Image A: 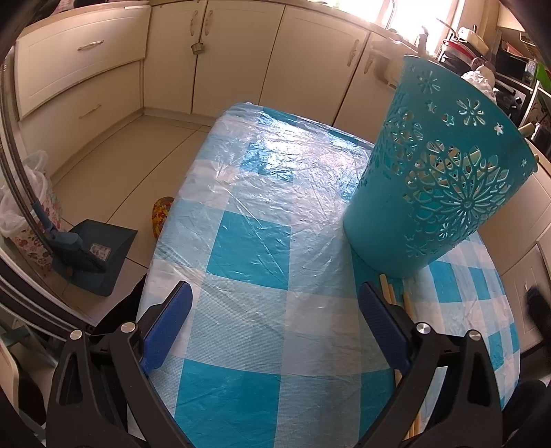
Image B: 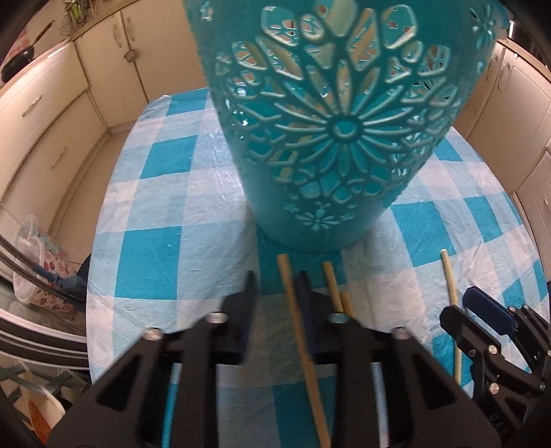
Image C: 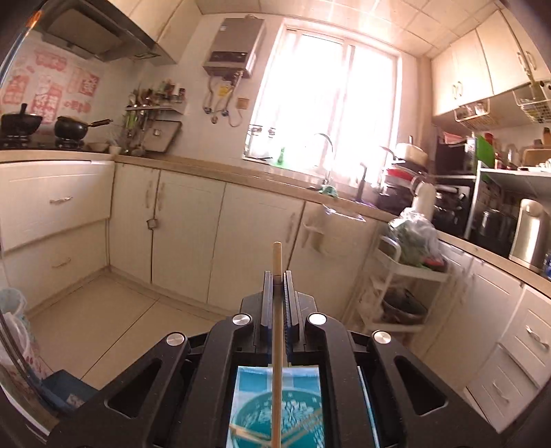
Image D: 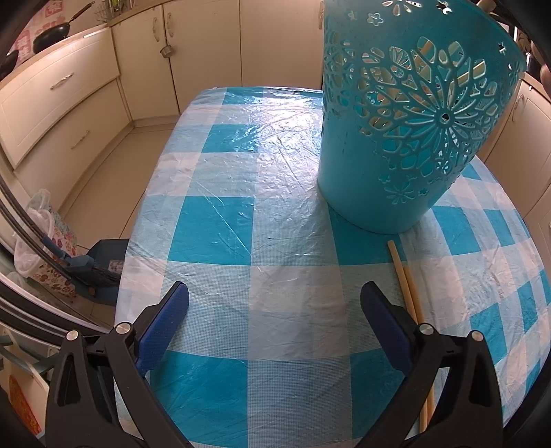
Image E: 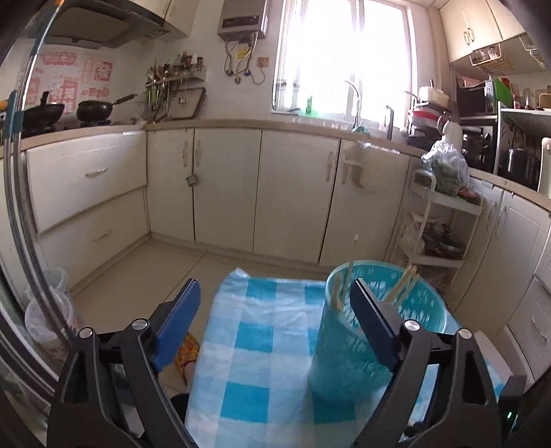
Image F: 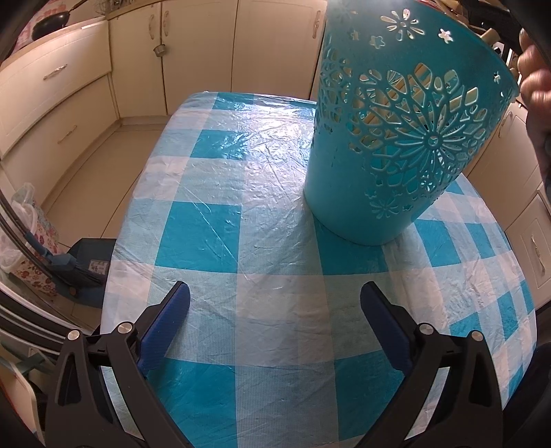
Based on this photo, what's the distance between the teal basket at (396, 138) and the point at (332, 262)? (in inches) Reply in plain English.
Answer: A string stretched from the teal basket at (396, 138) to the point at (332, 262) would measure 3.6 inches.
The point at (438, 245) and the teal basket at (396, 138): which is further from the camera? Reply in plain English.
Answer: Between the point at (438, 245) and the teal basket at (396, 138), the object deeper in the scene is the point at (438, 245).
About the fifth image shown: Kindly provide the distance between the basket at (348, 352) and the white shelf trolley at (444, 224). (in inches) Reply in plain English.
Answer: Straight-line distance, the basket at (348, 352) to the white shelf trolley at (444, 224): 40.6 inches.
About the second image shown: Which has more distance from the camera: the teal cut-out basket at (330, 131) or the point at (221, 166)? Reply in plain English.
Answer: Between the point at (221, 166) and the teal cut-out basket at (330, 131), the greater distance from the camera belongs to the point at (221, 166).
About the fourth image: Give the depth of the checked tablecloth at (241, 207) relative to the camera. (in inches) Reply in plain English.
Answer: The distance between the lens and the checked tablecloth at (241, 207) is 6.1 inches.
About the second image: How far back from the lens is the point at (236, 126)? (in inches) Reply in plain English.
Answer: Seen from the camera, the point at (236, 126) lies at a depth of 2.8 inches.
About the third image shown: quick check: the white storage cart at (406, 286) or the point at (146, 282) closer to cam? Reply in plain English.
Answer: Checking the white storage cart at (406, 286) against the point at (146, 282), the one with less depth is the white storage cart at (406, 286).
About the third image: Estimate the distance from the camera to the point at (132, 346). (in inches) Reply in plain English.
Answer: The picture puts the point at (132, 346) at a depth of 26.6 inches.
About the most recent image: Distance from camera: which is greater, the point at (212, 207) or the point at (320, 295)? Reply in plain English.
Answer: Of the point at (212, 207) and the point at (320, 295), the one with the larger depth is the point at (212, 207).
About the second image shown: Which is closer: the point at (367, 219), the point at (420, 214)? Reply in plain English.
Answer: Between the point at (367, 219) and the point at (420, 214), the one closer to the camera is the point at (367, 219).
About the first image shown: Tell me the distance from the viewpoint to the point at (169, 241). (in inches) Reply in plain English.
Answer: The point at (169, 241) sits 5.4 inches from the camera.
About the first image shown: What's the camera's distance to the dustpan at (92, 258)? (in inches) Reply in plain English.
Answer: The distance from the camera to the dustpan at (92, 258) is 12.6 inches.
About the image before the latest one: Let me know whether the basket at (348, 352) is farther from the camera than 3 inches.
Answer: yes
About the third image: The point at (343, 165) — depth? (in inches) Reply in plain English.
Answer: The point at (343, 165) sits 58.7 inches from the camera.
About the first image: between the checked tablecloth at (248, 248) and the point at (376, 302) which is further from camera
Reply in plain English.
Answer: Out of the checked tablecloth at (248, 248) and the point at (376, 302), the one further from the camera is the checked tablecloth at (248, 248).
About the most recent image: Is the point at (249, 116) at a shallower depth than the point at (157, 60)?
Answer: yes
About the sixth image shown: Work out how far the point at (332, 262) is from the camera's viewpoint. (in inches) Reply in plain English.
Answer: The depth of the point at (332, 262) is 5.6 inches.
